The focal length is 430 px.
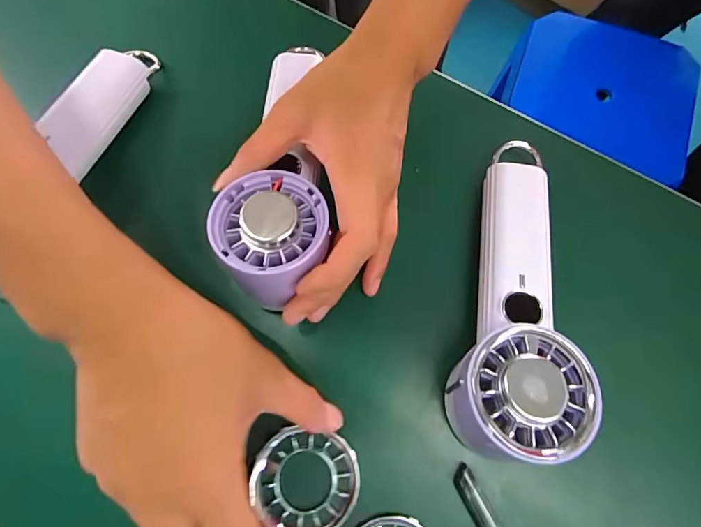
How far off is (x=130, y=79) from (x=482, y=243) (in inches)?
10.59

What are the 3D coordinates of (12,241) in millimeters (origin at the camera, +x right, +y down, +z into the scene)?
(-131, -9, 175)

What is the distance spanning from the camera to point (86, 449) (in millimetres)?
207

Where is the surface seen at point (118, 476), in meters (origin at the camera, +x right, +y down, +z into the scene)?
(-0.097, 0.089, 0.191)

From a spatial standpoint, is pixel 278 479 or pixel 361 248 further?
pixel 278 479

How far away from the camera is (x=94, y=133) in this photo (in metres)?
0.29

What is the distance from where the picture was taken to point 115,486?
0.19 meters

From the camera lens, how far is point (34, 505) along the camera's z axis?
0.30 m

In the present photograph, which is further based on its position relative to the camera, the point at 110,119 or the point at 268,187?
the point at 110,119

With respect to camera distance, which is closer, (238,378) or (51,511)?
(238,378)

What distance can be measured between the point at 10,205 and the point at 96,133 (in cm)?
13.7

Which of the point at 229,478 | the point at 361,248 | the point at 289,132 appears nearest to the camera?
the point at 229,478

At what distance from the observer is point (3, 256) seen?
17.3 cm

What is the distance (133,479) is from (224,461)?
3.6 cm

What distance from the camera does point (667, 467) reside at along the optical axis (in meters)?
0.48

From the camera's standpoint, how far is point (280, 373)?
224mm

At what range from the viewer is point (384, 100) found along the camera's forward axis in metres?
0.25

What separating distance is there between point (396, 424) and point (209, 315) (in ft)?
0.70

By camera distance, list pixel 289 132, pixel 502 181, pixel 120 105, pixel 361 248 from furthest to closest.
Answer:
pixel 120 105
pixel 502 181
pixel 289 132
pixel 361 248

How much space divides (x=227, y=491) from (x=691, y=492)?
50.4cm

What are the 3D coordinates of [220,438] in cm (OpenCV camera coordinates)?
(-5.6, 7.5, 19.3)

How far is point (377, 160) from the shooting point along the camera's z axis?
0.23 meters
